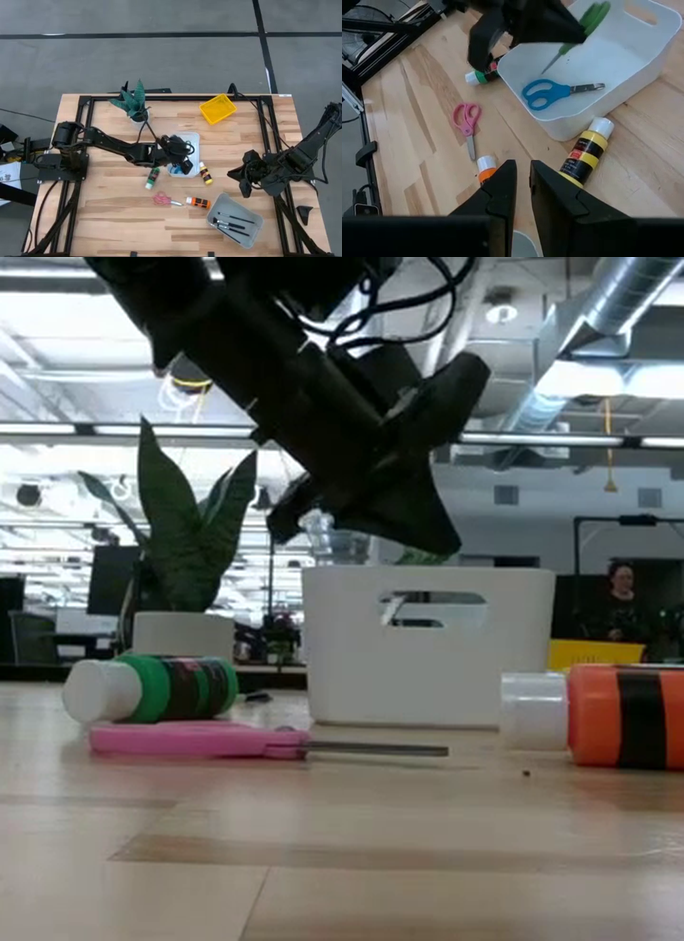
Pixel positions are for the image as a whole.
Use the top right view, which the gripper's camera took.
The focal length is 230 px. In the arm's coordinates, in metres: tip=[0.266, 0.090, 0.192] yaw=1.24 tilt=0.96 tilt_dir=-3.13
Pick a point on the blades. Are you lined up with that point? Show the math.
Blades: at (555, 60)
Spot straight below the gripper: (587, 226)
Error right in the image ≈ -0.003 m
Error up in the image ≈ 0.253 m
Image right, in the arm's axes = (cos(yaw), sin(yaw)) = (cos(1.24), sin(1.24)) = (0.325, 0.946)
Image up, in the arm's axes = (-sin(yaw), cos(yaw)) = (-0.946, 0.325)
Move = error right × image right + error up × image up = -0.003 × (0.325, 0.946) + 0.253 × (-0.946, 0.325) = (-0.240, 0.079) m
Goal = tip + move = (0.266, 0.090) + (-0.240, 0.079) = (0.026, 0.169) m
Distance to move = √((-0.240)² + 0.079²) = 0.253 m
Lined up (within 0.02 m)? 0.253 ≥ 0.02, so no
